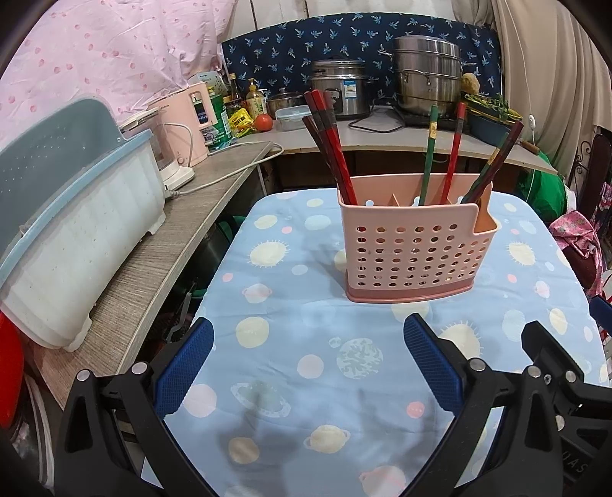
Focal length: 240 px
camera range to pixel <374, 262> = 24.4cm
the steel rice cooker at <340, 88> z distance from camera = 73.6cm
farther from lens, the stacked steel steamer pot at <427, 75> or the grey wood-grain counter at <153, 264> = the stacked steel steamer pot
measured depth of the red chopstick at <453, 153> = 20.7cm
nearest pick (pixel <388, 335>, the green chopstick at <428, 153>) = the green chopstick at <428, 153>
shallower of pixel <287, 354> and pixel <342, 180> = pixel <342, 180>
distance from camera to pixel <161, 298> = 27.2cm
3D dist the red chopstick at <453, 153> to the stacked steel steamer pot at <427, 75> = 65.3cm
